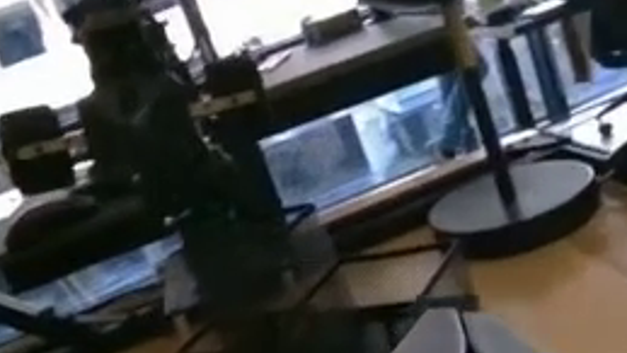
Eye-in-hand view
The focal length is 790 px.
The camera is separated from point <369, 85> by 110.5 centimeters.
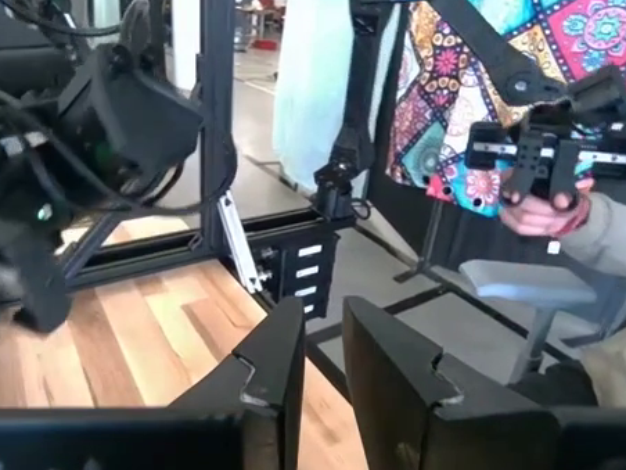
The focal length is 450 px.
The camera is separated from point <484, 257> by 217.9 centimeters.
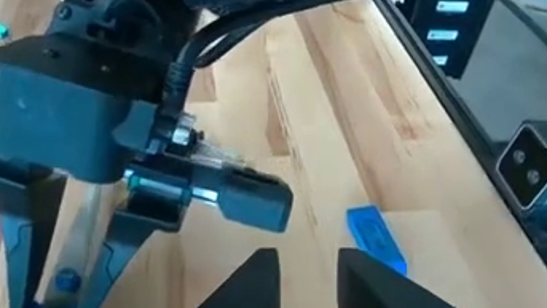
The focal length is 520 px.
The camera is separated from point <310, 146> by 37.4 centimeters.
